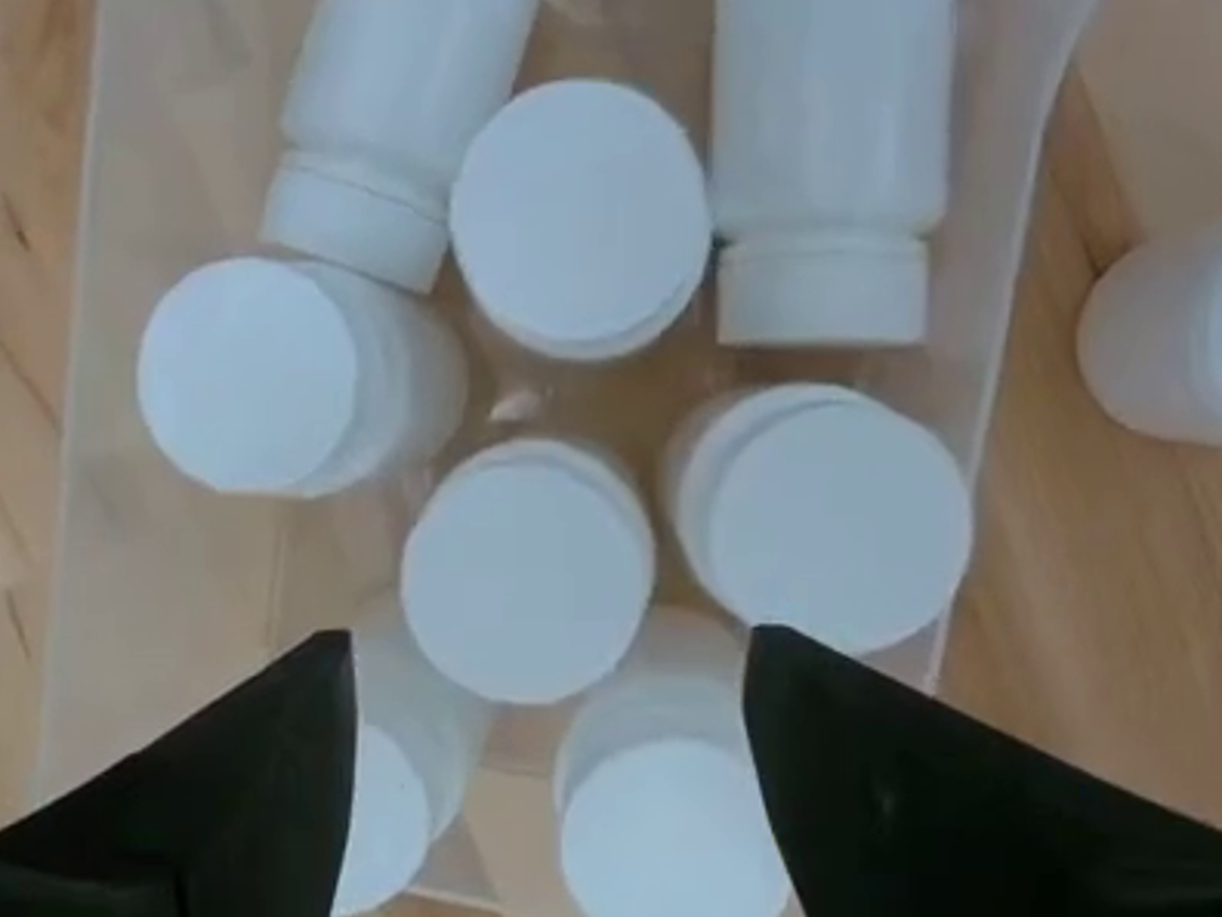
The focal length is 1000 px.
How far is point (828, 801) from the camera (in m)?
0.086
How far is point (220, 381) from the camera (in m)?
0.151
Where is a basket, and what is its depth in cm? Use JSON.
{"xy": [81, 492], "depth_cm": 23.8}
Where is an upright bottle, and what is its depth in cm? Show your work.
Pixel: (529, 566)
Opposite edges: (529, 439), (529, 705)
Size in pixels = 705 - 439 = 266 px
Real size: about 3.9 cm
Distance = focal length * real size / size in pixels = 1000 * 3.9 / 266 = 14.7 cm
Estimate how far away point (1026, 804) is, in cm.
6.6
